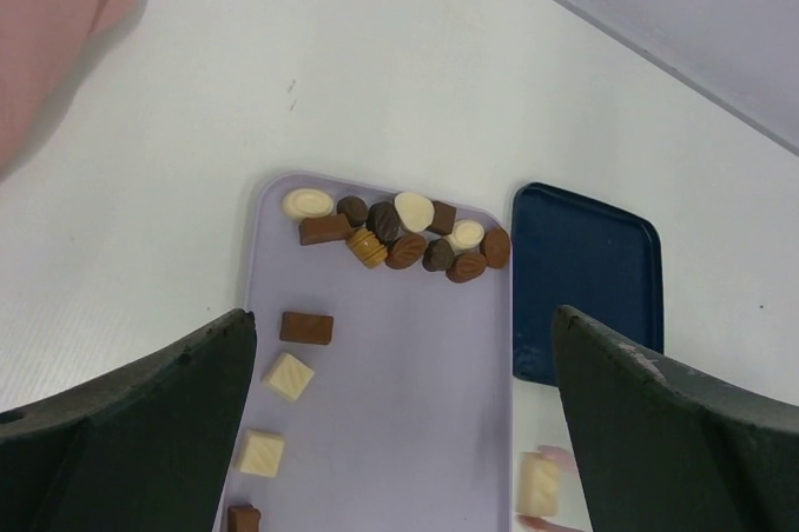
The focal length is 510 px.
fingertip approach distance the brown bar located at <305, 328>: 11 centimetres.
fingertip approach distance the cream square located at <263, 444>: 3 centimetres.
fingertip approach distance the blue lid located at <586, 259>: 23 centimetres.
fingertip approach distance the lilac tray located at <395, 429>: 6 centimetres.
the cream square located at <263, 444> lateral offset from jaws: Left by 9 centimetres.
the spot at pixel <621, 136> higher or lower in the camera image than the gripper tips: Higher.
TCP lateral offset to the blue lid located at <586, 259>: Right by 18 centimetres.
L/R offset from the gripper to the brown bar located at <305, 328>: Left by 7 centimetres.
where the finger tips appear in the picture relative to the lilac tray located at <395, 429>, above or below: Above.
